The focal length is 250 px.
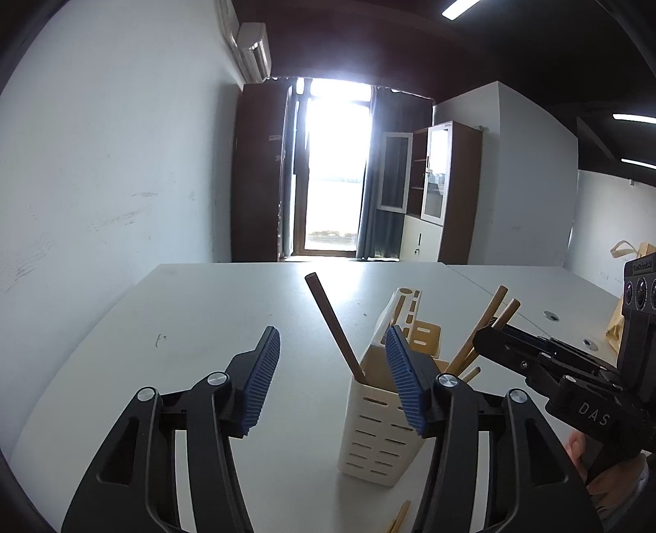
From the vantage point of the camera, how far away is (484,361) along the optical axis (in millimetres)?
428

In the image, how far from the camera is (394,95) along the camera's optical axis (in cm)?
266.8

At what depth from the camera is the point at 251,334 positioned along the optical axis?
488 millimetres

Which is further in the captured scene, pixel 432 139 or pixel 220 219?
pixel 432 139

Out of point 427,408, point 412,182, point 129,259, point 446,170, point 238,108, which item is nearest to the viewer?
point 427,408

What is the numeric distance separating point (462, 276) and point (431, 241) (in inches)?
64.62

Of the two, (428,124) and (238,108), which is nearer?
(238,108)

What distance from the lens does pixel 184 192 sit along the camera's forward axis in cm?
106.5

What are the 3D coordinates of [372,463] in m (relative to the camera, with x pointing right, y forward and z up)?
(0.041, 0.200, -0.199)

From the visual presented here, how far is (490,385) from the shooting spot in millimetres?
360

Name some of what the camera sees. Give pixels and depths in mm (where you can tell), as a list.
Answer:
- dark brown chopstick (334, 323)
- cream utensil holder (381, 434): 180 mm
- white table (204, 311): 547 mm

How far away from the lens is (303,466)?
234 millimetres

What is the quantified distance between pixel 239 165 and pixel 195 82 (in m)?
1.056

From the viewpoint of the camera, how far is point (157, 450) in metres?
0.046

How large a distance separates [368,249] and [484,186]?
1.710 metres

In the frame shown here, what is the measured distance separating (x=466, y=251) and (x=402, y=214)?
0.997 m

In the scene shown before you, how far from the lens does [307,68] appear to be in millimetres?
2252

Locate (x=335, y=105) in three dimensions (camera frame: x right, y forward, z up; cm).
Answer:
(4.5, 280.3, 217.3)
